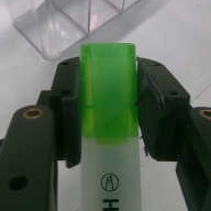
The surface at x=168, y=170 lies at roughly 0.166 m from the camera.
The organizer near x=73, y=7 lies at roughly 0.170 m from the camera.
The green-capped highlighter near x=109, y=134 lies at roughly 0.097 m from the camera.
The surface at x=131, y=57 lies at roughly 0.102 m from the camera.
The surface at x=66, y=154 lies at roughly 0.085 m from the camera.
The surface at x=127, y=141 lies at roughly 0.097 m from the camera.
